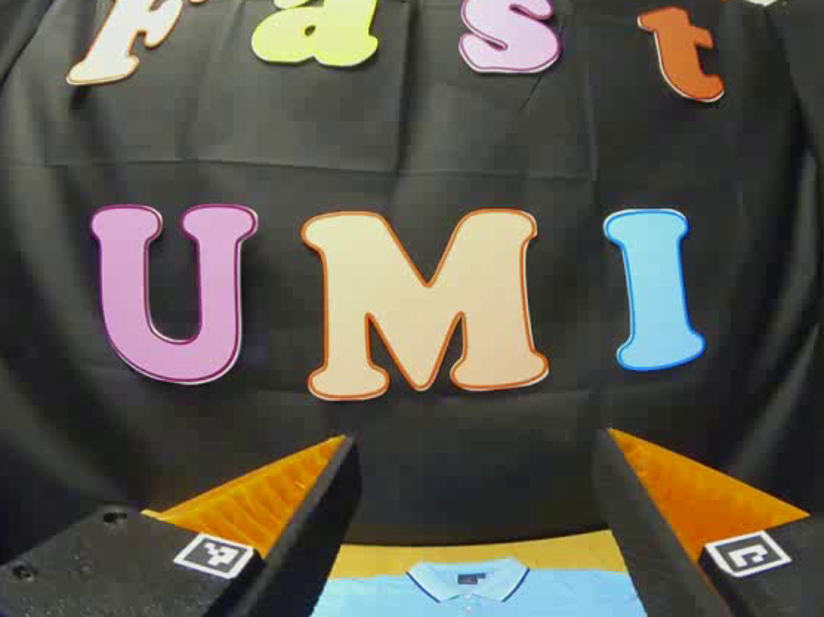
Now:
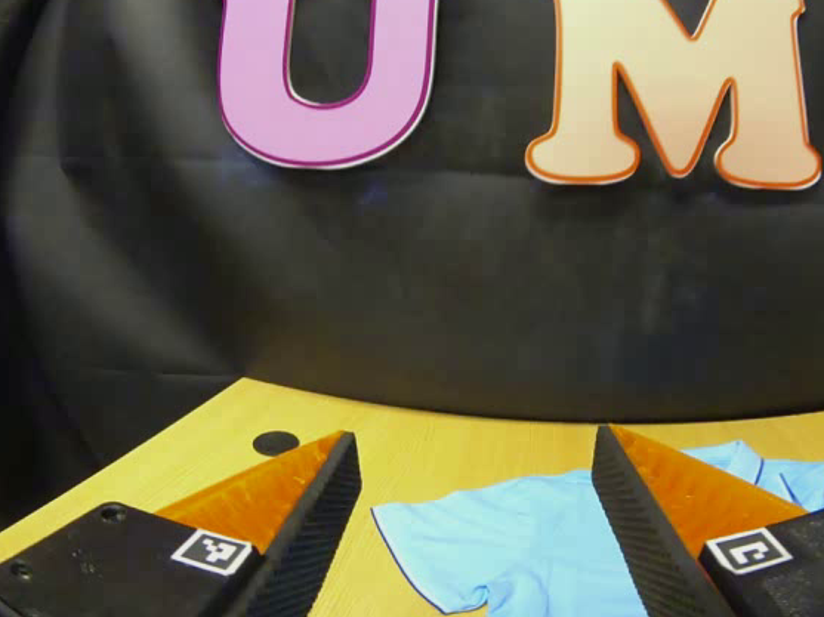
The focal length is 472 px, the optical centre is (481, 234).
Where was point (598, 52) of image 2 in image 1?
[354, 306]
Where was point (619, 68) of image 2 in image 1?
[370, 317]
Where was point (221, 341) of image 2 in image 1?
[125, 488]
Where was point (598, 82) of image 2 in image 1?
[355, 328]
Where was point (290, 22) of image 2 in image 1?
[146, 272]
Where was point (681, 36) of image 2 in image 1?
[419, 284]
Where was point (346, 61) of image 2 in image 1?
[187, 307]
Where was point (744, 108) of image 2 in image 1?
[473, 333]
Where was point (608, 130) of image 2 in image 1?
[364, 363]
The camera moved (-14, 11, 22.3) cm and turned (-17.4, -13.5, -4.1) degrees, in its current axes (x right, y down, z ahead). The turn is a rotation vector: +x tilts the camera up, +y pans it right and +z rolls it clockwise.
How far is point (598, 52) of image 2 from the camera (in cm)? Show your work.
Same point in image 1: (354, 306)
Lens distortion: too large to triangulate
Estimated depth ≈ 43.3 cm
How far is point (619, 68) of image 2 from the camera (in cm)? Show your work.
Same point in image 1: (370, 317)
Lens distortion: too large to triangulate
Estimated depth ≈ 43.2 cm
